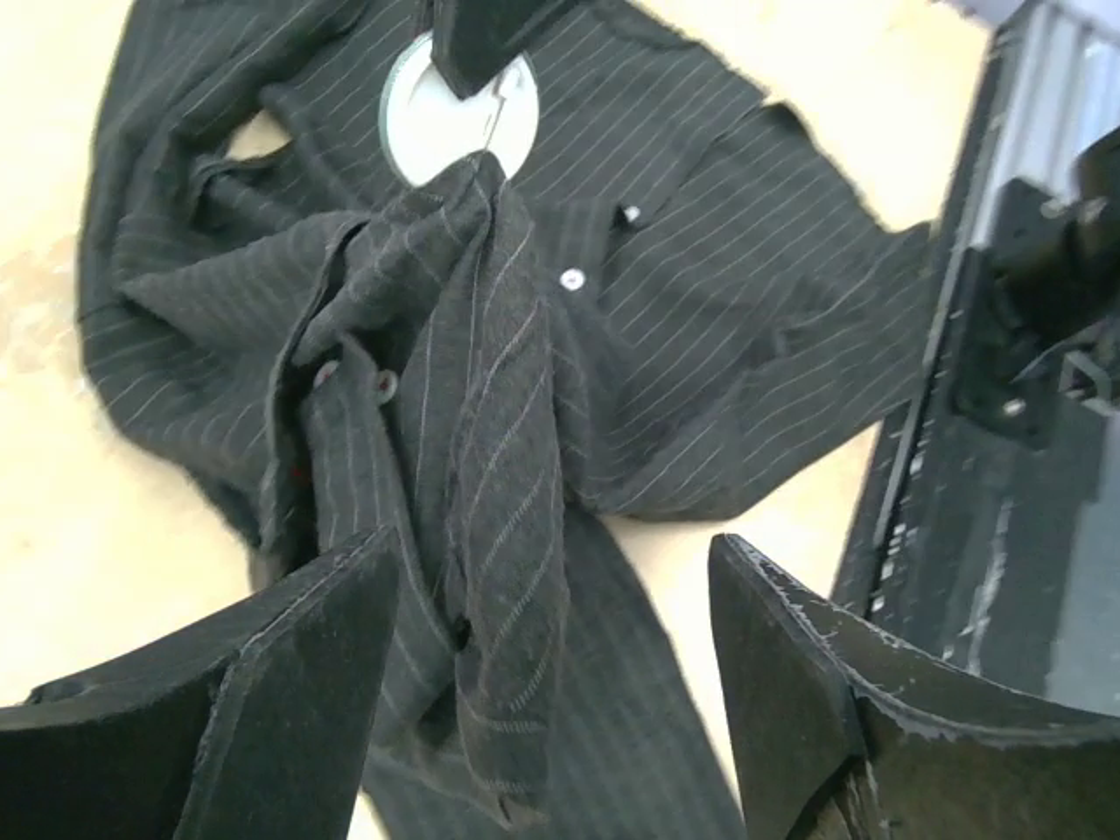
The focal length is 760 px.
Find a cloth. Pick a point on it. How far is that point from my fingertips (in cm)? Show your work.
Where the fingertips would meet: pixel (553, 548), depth ≈ 14.8 cm
Cloth: pixel (459, 363), depth ≈ 19.7 cm
Ahead = object depth - fingertip depth = 19.7 - 14.8 = 4.9 cm
Right of the fingertips ≈ -2.7 cm
Down from the fingertips ≈ -4.0 cm
Straight-line distance = √(ahead² + right² + down²) = √(4.9² + (-2.7)² + (-4.0)²) = 6.9 cm
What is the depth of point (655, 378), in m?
0.42
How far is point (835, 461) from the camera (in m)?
0.45
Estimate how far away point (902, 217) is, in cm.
51.5
